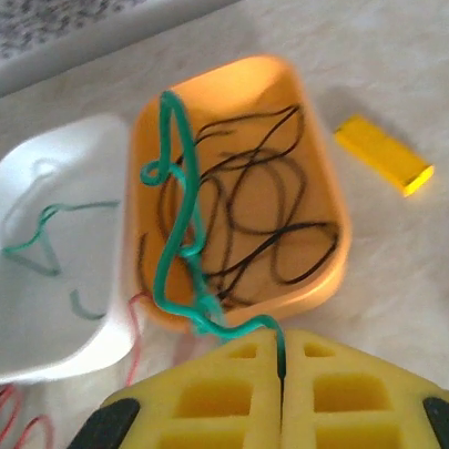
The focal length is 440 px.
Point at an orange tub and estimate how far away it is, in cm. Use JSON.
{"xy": [258, 83], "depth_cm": 43.0}
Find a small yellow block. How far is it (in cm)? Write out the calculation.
Location: (367, 143)
Edge pixels: (372, 167), (394, 139)
Apparent size = √((394 - 372)² + (167 - 139)²) = 36 px
True size ≈ 3.1 cm
Distance from the camera = focal length × true size / apparent size = 440 × 3.1 / 36 = 37.9 cm
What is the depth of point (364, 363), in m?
0.074
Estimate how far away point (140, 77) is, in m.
0.558
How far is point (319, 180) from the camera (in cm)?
38.9
